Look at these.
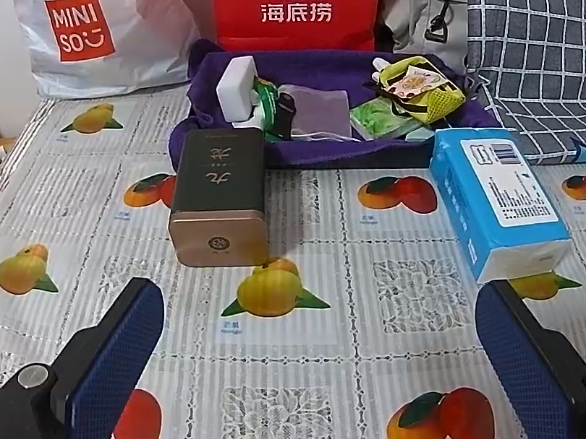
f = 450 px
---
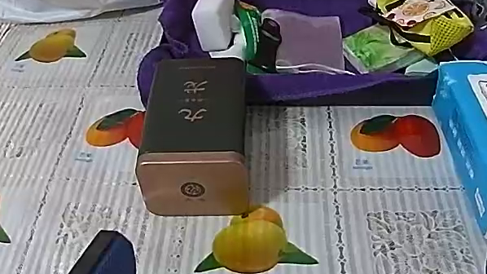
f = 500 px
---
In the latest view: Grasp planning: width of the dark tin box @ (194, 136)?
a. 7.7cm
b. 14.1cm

a

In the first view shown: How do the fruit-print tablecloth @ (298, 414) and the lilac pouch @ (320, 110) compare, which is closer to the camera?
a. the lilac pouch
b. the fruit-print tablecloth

b

